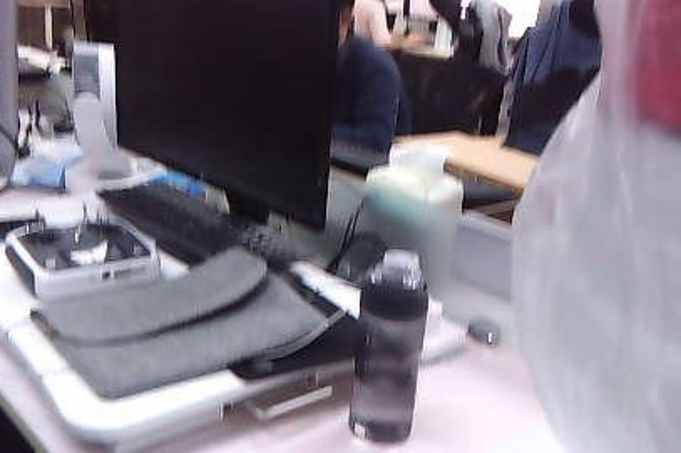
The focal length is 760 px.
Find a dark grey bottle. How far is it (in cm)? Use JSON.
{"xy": [389, 348], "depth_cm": 77.4}
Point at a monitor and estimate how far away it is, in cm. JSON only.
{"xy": [231, 77], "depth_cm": 106.2}
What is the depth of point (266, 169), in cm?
105.2
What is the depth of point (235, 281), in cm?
95.1
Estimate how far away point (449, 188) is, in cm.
115.7
